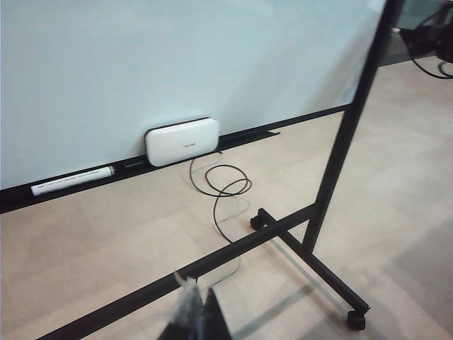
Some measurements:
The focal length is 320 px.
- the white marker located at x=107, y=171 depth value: 49 cm
